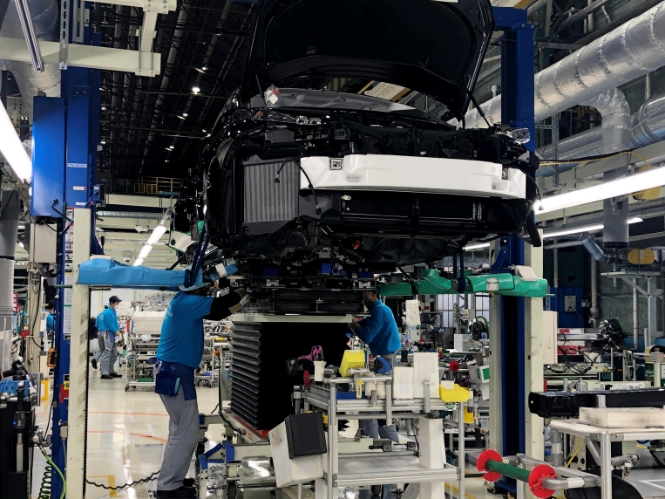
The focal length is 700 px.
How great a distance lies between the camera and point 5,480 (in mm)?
4614

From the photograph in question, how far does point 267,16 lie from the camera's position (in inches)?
149

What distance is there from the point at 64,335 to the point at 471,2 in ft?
11.1

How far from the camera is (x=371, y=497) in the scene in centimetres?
552

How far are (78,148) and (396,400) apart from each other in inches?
119

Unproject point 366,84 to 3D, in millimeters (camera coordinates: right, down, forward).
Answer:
(358, -1733, 7341)

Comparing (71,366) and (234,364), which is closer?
(71,366)

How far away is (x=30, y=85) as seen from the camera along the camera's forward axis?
4.99 m

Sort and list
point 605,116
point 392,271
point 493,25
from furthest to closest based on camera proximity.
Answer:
1. point 605,116
2. point 392,271
3. point 493,25

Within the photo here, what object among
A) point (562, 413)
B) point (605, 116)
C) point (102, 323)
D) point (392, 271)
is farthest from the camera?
point (102, 323)

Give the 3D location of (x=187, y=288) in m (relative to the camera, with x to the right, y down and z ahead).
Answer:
(-0.95, 0.25, 4.55)

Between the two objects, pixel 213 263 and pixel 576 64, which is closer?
pixel 213 263

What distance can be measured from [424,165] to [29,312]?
8.34m

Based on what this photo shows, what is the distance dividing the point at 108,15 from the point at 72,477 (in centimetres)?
738

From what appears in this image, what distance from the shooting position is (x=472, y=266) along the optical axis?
19477 mm

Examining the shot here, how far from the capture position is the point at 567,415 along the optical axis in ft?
10.3

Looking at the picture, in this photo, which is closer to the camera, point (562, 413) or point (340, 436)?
point (562, 413)

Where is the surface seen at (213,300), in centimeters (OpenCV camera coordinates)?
(-87, 38, 513)

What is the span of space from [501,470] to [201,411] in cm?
782

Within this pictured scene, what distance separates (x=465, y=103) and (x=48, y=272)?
3274 millimetres

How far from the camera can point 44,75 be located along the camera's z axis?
4833mm

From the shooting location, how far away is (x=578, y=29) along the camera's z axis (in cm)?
1132

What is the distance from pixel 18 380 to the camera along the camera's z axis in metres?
4.95
